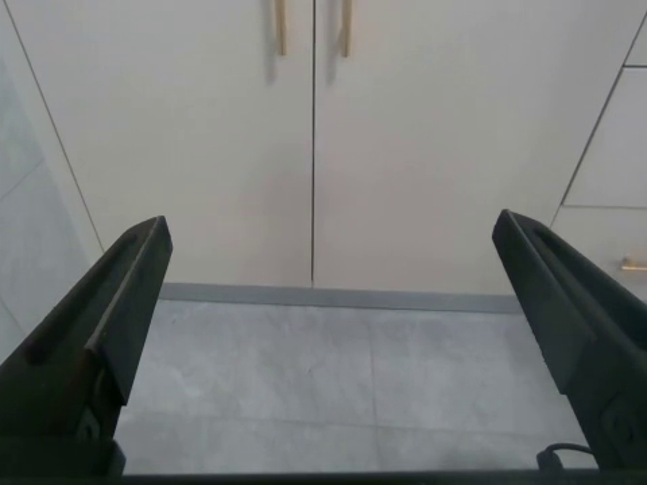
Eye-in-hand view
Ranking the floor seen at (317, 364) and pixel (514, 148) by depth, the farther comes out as the floor seen at (317, 364).
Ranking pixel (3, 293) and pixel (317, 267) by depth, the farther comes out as pixel (317, 267).
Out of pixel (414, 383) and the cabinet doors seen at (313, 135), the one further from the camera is pixel (414, 383).
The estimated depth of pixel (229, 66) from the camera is 60.9 centimeters.
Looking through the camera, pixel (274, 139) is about 68.4 centimeters away.
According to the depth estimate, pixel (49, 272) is 72.0 centimeters from the camera.
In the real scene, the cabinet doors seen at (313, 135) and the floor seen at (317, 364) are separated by 47.1 centimeters, point to point.
